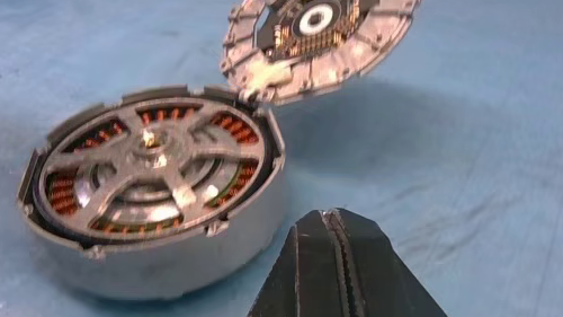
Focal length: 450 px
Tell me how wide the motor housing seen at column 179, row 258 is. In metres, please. approx. 0.087 m
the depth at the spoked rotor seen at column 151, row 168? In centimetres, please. approx. 16.2 cm
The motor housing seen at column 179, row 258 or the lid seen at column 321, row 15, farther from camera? the lid
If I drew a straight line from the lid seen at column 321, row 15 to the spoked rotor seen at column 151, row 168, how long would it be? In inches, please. approx. 3.9 in
